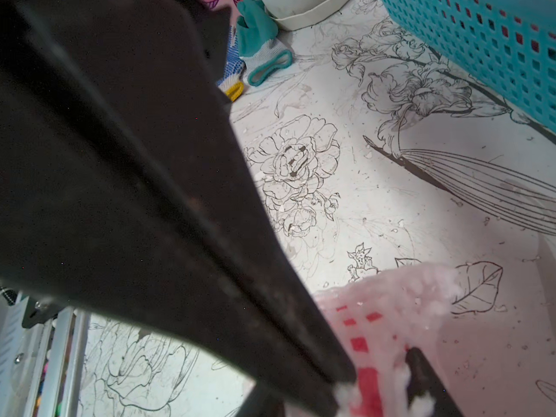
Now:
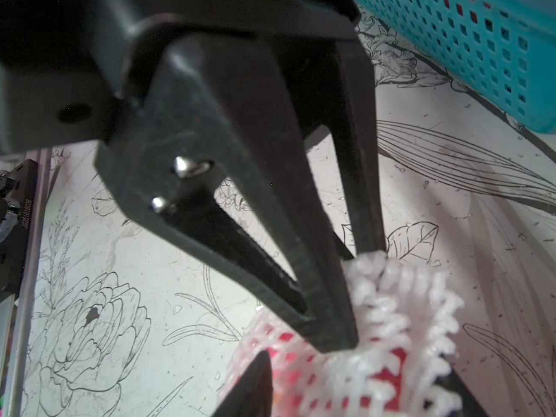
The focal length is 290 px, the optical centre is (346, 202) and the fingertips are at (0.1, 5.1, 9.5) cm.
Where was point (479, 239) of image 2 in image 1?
[551, 285]
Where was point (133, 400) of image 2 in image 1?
out of view
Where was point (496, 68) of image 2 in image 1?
out of view
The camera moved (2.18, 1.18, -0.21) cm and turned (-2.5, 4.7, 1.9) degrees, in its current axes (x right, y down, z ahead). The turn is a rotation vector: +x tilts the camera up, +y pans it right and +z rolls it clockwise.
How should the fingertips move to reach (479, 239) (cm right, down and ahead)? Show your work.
In image 1: (551, 285)
Lens distortion: small
Corrected for the turn = (551, 285) rotated by (2.5, -4.7, -1.9) degrees = (518, 262)
Disparity in x = 518 − 479 = 39 px
Pixels from centre = 518 − 346 = 172 px
Depth = (focal length × move right − pixels from centre × move ahead) ÷ disparity = (290 × 2.18 − 172 × (-0.21)) ÷ 39 = (632.2 − (-36.12)) ÷ 39 = 668.32 ÷ 39 = 17.1 cm
Right of the camera ≈ 7.9 cm
Down from the camera ≈ 2.0 cm
From the fingertips = (right, down, depth) − fingertips = (7.9, 2.0, 17.1) − (0.1, 5.1, 9.5) = (7.8, -3.1, 7.6) cm
Between the fingers? no
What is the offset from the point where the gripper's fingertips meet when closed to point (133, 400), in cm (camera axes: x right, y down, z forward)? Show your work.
In image 1: out of view, so can't triangulate
Estimated depth ≈ 20.4 cm
Right of the camera ≈ -15.0 cm
Down from the camera ≈ 13.0 cm
From the fingertips = (right, down, depth) − fingertips = (-15.0, 13.0, 20.4) − (0.1, 5.1, 9.5) = (-15.1, 7.9, 10.9) cm
Between the fingers? no
